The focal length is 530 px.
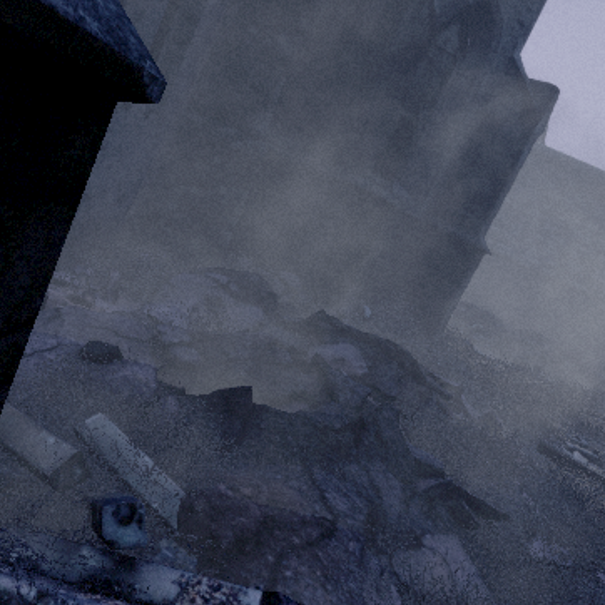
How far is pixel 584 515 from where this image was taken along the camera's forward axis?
17.8 feet

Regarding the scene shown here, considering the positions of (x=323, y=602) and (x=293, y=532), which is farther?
(x=293, y=532)

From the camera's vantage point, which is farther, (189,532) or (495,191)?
(495,191)

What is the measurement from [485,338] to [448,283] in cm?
561

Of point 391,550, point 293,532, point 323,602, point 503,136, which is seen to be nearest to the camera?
point 323,602

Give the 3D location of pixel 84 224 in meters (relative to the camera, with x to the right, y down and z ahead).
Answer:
(-2.35, -0.85, 5.49)

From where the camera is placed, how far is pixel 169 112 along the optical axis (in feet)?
20.6

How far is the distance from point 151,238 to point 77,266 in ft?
5.16

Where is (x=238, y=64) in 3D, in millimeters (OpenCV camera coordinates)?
(-858, -3166, 6702)

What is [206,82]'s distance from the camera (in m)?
6.70

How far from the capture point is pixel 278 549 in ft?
8.66

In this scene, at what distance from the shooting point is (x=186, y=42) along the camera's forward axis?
19.2 ft

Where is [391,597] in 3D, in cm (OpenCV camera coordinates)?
(41, 140, 284)

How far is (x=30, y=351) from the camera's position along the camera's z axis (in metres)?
3.34

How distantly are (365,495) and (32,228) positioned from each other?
288 cm

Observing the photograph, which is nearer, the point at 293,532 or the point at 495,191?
the point at 293,532

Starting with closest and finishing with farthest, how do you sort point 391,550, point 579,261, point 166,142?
point 391,550 < point 166,142 < point 579,261

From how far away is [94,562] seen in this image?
217cm

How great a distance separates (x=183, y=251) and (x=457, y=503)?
483 cm

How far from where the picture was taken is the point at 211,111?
6.83 metres

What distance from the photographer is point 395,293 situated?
10.7 meters

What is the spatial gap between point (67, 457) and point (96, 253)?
392 centimetres

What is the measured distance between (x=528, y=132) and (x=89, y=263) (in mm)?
8275
